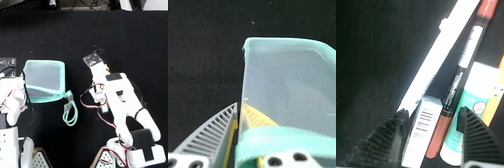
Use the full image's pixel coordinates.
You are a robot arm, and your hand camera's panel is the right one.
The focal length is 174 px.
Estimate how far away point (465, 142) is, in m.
0.097
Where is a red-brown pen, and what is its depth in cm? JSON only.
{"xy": [458, 91], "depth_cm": 13.7}
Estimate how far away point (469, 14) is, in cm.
12.3
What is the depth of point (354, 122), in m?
0.151
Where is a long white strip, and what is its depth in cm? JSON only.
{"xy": [439, 58], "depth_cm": 12.8}
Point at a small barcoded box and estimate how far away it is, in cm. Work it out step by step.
Location: (421, 133)
Edge pixels: (407, 167), (433, 97)
Size in pixels = √((433 - 407)² + (167 - 97)²) = 75 px
Real size ≈ 6.3 cm
Distance from the camera = focal length · real size / size in pixels = 174 · 6.3 / 75 = 14.6 cm
